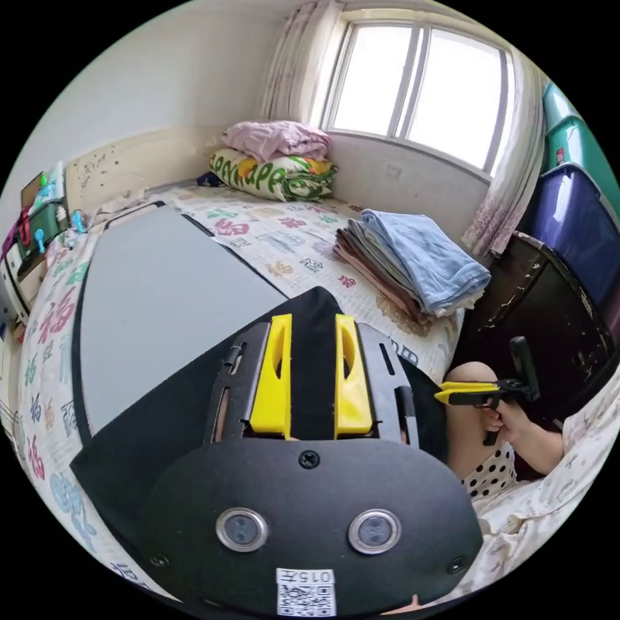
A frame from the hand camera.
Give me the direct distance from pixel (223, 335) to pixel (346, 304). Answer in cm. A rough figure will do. 40 centimeters
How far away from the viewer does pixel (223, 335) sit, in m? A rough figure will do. 0.43 meters
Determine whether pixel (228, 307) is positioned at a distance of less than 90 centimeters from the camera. Yep
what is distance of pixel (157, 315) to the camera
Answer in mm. 436 millimeters
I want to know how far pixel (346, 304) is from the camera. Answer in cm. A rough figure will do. 63 centimeters
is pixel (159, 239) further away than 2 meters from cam Nope
